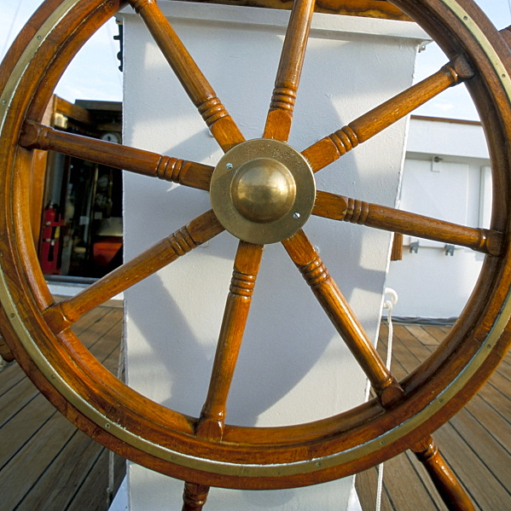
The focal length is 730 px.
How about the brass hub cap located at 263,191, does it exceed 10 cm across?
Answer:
yep
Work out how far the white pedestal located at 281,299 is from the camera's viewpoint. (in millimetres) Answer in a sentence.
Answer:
The depth of the white pedestal located at 281,299 is 1772 mm.
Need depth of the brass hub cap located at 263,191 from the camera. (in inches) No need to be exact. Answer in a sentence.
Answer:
In this image, the depth of the brass hub cap located at 263,191 is roughly 56 in.
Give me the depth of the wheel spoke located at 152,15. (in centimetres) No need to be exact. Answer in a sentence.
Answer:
The wheel spoke located at 152,15 is at a depth of 148 cm.
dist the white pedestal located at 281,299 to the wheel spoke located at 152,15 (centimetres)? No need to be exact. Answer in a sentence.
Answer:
The estimated distance from the wheel spoke located at 152,15 to the white pedestal located at 281,299 is 74 cm.
